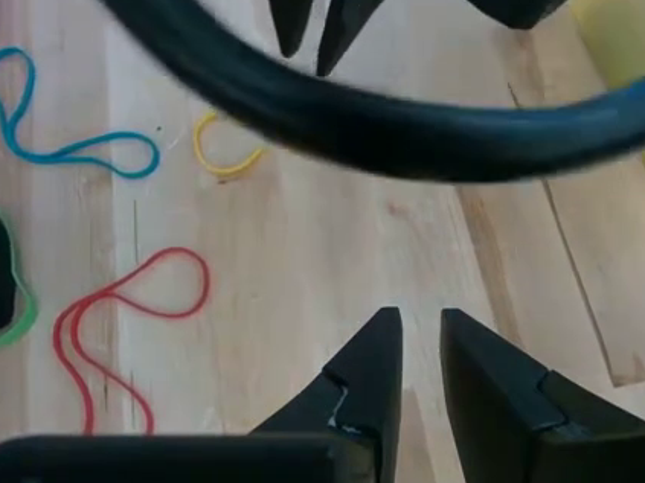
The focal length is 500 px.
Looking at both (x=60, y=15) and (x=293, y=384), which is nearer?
(x=293, y=384)

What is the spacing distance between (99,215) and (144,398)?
9.9 cm

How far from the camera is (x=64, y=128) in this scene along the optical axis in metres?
0.30

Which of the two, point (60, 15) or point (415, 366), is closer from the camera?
point (415, 366)

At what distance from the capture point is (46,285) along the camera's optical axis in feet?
0.87

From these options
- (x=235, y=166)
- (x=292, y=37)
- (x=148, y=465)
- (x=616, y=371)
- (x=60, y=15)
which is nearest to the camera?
(x=148, y=465)

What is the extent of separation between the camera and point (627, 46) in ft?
0.73

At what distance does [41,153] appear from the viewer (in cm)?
29.3

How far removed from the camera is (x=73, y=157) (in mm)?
289

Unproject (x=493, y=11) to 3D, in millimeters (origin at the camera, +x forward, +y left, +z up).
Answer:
(161, -57, 77)

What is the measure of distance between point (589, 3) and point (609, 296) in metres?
0.16

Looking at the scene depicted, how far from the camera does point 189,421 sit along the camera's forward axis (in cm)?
23.2

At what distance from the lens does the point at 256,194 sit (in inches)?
10.42

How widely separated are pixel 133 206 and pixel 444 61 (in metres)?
0.19

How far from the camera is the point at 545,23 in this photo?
27.3 centimetres

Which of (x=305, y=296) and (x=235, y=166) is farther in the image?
(x=235, y=166)

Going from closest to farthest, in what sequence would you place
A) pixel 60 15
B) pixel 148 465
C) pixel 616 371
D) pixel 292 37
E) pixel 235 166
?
1. pixel 148 465
2. pixel 616 371
3. pixel 292 37
4. pixel 235 166
5. pixel 60 15

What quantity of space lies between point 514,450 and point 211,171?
0.768ft

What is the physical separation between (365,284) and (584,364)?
0.353 ft

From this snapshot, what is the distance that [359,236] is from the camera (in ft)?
0.81

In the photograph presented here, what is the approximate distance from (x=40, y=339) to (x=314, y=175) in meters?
0.15

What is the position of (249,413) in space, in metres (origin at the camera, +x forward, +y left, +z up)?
(0.229, 0.032, -0.078)

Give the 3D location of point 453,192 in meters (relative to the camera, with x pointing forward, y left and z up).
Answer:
(0.248, -0.067, 0.025)
